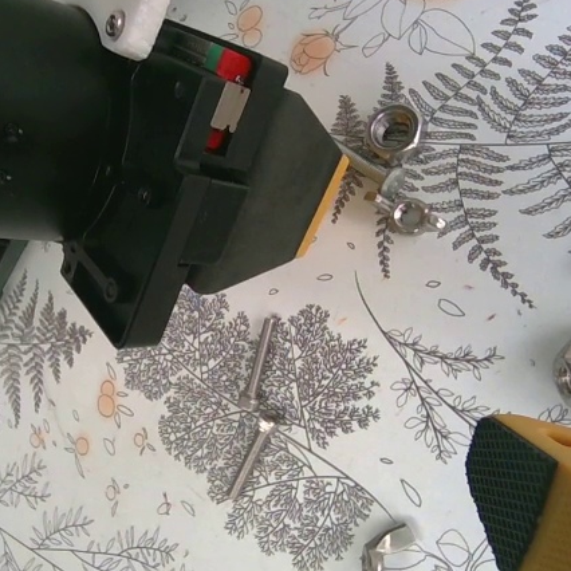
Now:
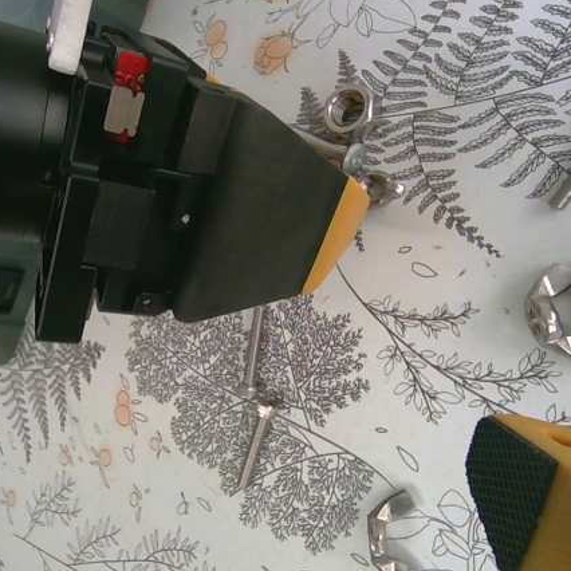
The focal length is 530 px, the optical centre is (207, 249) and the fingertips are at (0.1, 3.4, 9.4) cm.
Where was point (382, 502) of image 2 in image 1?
[381, 534]
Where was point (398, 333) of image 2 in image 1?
[416, 367]
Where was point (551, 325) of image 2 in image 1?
out of view
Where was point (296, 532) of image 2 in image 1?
[285, 549]
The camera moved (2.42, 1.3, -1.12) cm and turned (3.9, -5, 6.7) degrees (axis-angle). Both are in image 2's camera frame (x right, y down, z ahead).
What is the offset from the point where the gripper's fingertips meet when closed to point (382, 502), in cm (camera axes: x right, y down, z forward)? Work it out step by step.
Same point in image 1: (381, 534)
Lens distortion: small
Corrected for the turn = (381, 534) rotated by (-3.9, 5, -6.7) degrees = (479, 567)
Parallax in x = 479 − 382 = 97 px
Pixels from centre = 479 − 207 = 272 px
Depth = (focal length × move right − pixels from centre × move ahead) ÷ parallax = (530 × 2.42 − 272 × (-1.12)) ÷ 97 = (1282.6 − (-304.64)) ÷ 97 = 1587.24 ÷ 97 = 16.4 cm
Right of the camera = (x − centre x) × depth ÷ focal length = (382 − 207) × 16.4 ÷ 530 = 5.4 cm
Down from the camera = (y − centre y) × depth ÷ focal length = (502 − 249) × 16.4 ÷ 530 = 7.8 cm
From the fingertips = (right, down, depth) − fingertips = (5.4, 7.8, 16.4) − (0.1, 3.4, 9.4) = (5.3, 4.4, 7.0) cm
Between the fingers? no
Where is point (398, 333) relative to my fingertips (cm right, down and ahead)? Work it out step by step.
Same point in image 1: (416, 367)
Lens distortion: small
Corrected for the turn = (416, 367) rotated by (-3.9, 5, -6.7) degrees = (491, 381)
Parallax in x = 491 − 398 = 93 px
Pixels from centre = 491 − 207 = 284 px
Depth = (focal length × move right − pixels from centre × move ahead) ÷ parallax = (530 × 2.42 − 284 × (-1.12)) ÷ 93 = (1282.6 − (-318.08)) ÷ 93 = 1600.68 ÷ 93 = 17.2 cm
Right of the camera = (x − centre x) × depth ÷ focal length = (398 − 207) × 17.2 ÷ 530 = 6.2 cm
Down from the camera = (y − centre y) × depth ÷ focal length = (333 − 249) × 17.2 ÷ 530 = 2.7 cm
From the fingertips = (right, down, depth) − fingertips = (6.2, 2.7, 17.2) − (0.1, 3.4, 9.4) = (6.1, -0.7, 7.8) cm
Between the fingers? no
